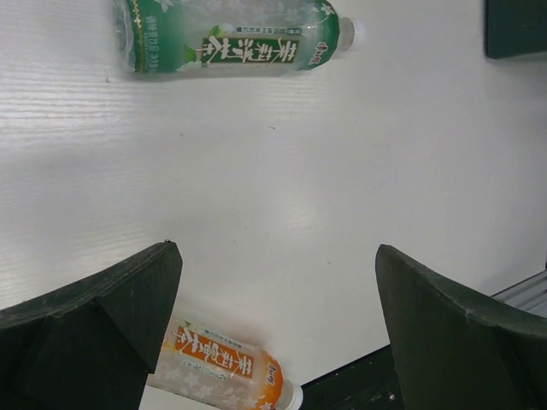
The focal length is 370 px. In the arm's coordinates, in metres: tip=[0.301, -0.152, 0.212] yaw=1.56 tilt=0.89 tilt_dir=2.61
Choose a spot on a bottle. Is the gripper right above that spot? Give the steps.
Bottle: pixel (220, 371)
Spot straight below the gripper: (162, 199)
Error right in the picture ≈ 0.029 m
Error up in the picture ≈ -0.143 m
Picture right, in the arm's axes = (cos(yaw), sin(yaw)) = (cos(1.56), sin(1.56)) = (0.011, 1.000)
Picture up, in the arm's axes = (-sin(yaw), cos(yaw)) = (-1.000, 0.011)
Move = error right * picture right + error up * picture up = 0.029 * (0.011, 1.000) + (-0.143) * (-1.000, 0.011) = (0.143, 0.027) m
Goal = tip + move = (0.301, -0.152) + (0.143, 0.027) = (0.444, -0.125) m
Distance to move = sqrt(0.143^2 + 0.027^2) = 0.146 m
Lined up (within 0.02 m)? 0.146 >= 0.02, so no
